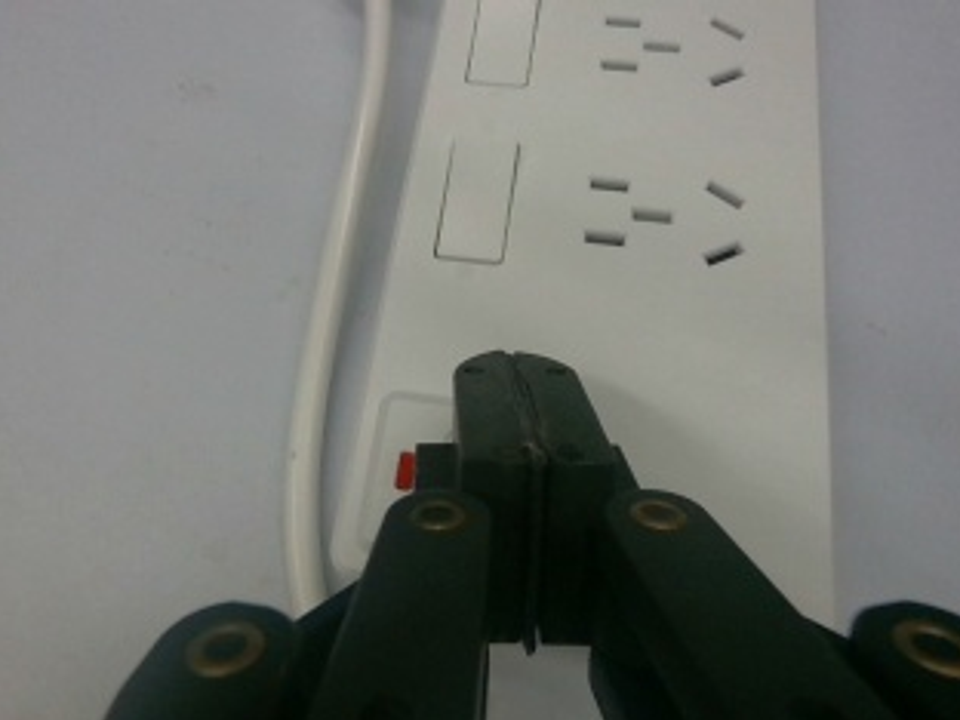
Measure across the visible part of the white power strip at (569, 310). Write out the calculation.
Physical size: about 8.3 cm
Edges: (383, 310), (823, 310)
Size in pixels = 823 - 383 = 440 px
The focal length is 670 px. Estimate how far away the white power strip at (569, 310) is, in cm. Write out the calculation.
Depth = focal length * physical size / size in pixels = 670 * 8.3 / 440 = 12.6 cm
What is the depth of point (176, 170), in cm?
17.4
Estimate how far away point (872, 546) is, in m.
0.133
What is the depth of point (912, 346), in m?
0.147
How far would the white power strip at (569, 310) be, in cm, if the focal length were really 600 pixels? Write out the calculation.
Depth = focal length * physical size / size in pixels = 600 * 8.3 / 440 = 11.3 cm
